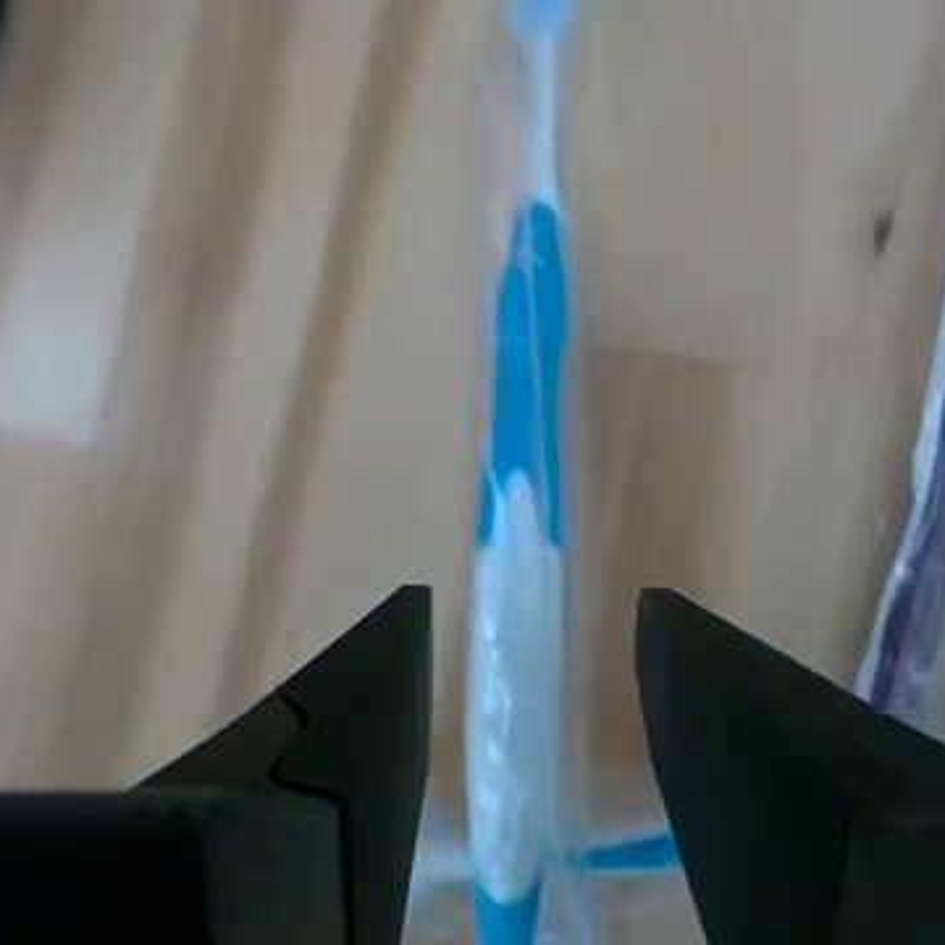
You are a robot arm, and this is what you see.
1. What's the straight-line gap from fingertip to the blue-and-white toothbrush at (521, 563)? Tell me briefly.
3 cm, roughly.
